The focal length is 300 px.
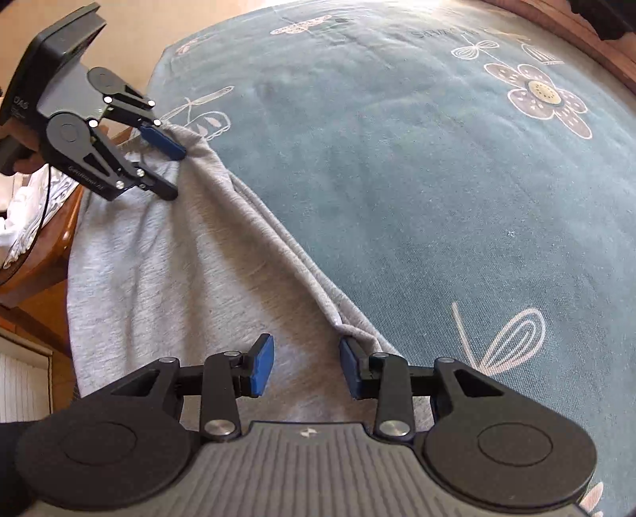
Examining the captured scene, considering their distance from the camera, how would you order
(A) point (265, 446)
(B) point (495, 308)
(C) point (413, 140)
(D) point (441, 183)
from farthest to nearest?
(C) point (413, 140) > (D) point (441, 183) > (B) point (495, 308) > (A) point (265, 446)

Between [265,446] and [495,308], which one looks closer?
[265,446]

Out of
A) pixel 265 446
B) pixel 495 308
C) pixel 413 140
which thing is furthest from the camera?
pixel 413 140

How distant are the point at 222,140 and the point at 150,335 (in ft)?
0.692

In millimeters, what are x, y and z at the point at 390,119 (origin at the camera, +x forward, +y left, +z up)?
(244, -77, 145)

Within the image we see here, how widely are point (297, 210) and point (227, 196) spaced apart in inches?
2.04

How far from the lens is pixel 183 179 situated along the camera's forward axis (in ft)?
0.813

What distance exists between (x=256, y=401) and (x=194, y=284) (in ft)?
0.277

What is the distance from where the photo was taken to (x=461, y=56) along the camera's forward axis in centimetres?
29.0

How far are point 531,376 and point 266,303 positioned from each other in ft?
0.543

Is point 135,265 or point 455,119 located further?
point 455,119

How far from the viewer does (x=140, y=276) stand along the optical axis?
0.644 ft

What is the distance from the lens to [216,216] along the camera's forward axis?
0.664 ft

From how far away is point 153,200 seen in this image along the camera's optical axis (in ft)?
0.807

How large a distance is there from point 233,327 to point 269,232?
6.1 centimetres

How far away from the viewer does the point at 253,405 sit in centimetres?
15.3

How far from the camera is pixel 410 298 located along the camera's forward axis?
0.547ft

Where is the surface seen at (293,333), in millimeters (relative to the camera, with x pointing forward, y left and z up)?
(156, 8, -32)

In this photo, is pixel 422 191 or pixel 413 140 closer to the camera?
pixel 422 191

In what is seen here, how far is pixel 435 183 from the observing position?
0.656 ft

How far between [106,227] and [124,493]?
0.280 metres

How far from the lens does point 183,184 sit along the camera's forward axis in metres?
0.245

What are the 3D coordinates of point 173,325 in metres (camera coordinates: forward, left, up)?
(0.175, 0.087, -0.033)
